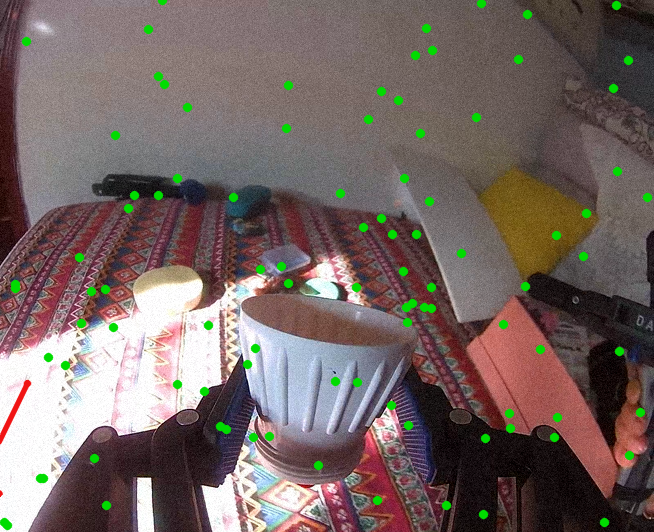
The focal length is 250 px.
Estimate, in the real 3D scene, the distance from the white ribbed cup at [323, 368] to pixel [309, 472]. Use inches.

About 2.1 in apart.

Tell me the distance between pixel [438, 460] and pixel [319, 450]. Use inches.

Roughly 1.8 in.

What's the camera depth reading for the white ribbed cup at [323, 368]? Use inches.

Somewhere near 2.6 in.

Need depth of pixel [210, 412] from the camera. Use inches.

It's 2.8 in away.

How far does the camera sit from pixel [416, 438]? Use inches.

2.6 in, roughly.

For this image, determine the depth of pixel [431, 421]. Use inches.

Around 2.5 in.

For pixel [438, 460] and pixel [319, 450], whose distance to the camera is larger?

Pixel [319, 450], by depth.

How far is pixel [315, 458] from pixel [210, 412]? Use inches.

It's about 1.7 in.

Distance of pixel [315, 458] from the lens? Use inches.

3.1 in.

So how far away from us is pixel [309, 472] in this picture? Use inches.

3.1 in.

